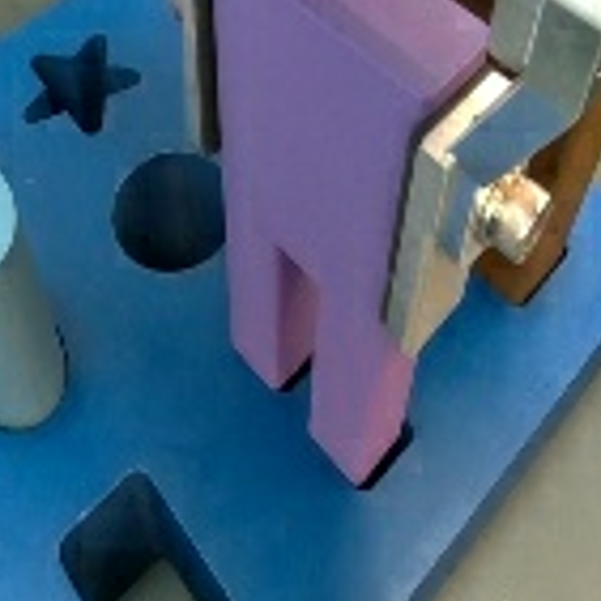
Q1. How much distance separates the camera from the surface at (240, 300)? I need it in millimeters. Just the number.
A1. 190

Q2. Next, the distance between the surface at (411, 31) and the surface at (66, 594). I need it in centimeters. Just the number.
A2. 13.1

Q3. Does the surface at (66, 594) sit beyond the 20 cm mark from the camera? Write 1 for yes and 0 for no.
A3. 0

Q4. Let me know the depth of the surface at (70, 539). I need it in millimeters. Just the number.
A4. 176

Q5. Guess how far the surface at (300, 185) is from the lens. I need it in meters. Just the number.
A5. 0.146

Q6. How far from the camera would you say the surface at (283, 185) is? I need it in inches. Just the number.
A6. 5.9

